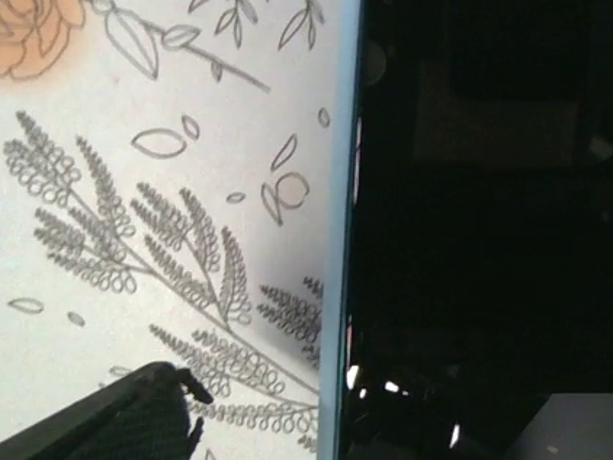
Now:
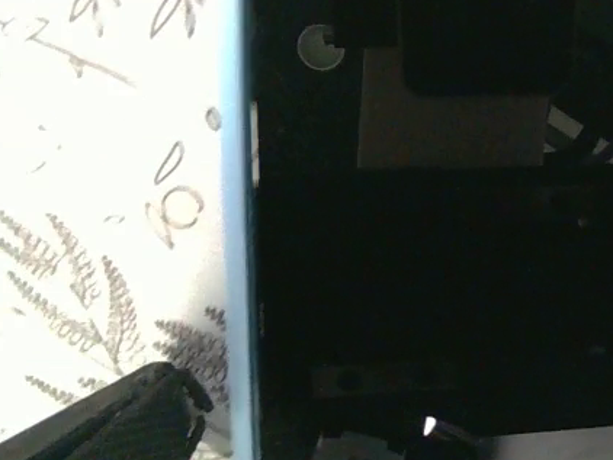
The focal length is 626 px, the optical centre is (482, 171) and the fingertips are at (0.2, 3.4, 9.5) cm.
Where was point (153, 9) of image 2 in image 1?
[282, 26]
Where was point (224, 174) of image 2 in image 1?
[331, 164]
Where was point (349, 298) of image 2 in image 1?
[425, 276]
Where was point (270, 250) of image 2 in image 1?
[363, 230]
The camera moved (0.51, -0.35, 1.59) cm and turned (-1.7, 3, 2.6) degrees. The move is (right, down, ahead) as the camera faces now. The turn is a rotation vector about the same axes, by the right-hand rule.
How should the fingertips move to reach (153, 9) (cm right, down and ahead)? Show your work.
Same point in image 1: (282, 26)
Lens distortion: small
Without the rotation = (282, 26) rotated by (1.7, -3, -2.6) degrees = (237, 14)
Parallax in x = 237 − 153 = 84 px
Pixels from centre = 237 − 482 = -245 px
Depth = (focal length × move right − pixels from centre × move ahead) / parallax = (626 × 0.51 − (-245) × 1.59) / 84 = (319.26 − (-389.55)) / 84 = 708.81 / 84 = 8.4 cm
Right of the camera = (x − centre x) × depth / focal length = (153 − 482) × 8.4 / 626 = -4.4 cm
Down from the camera = (y − centre y) × depth / focal length = (9 − 171) × 8.4 / 626 = -2.2 cm
Offset = (right, down, depth) − fingertips = (-4.4, -2.2, 8.4) − (0.2, 3.4, 9.5) = (-4.6, -5.6, -1.1) cm
Between the fingers? no
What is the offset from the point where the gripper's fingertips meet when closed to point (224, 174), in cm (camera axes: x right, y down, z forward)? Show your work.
Same point in image 1: (331, 164)
Lens distortion: small
Without the rotation = (331, 164) rotated by (1.7, -3, -2.6) degrees = (295, 153)
Parallax in x = 295 − 224 = 71 px
Pixels from centre = 295 − 482 = -187 px
Depth = (focal length × move right − pixels from centre × move ahead) / parallax = (626 × 0.51 − (-187) × 1.59) / 71 = (319.26 − (-297.33)) / 71 = 616.59 / 71 = 8.7 cm
Right of the camera = (x − centre x) × depth / focal length = (224 − 482) × 8.7 / 626 = -3.6 cm
Down from the camera = (y − centre y) × depth / focal length = (174 − 171) × 8.7 / 626 = 0.0 cm
Offset = (right, down, depth) − fingertips = (-3.6, 0.0, 8.7) − (0.2, 3.4, 9.5) = (-3.8, -3.4, -0.8) cm
Between the fingers? no
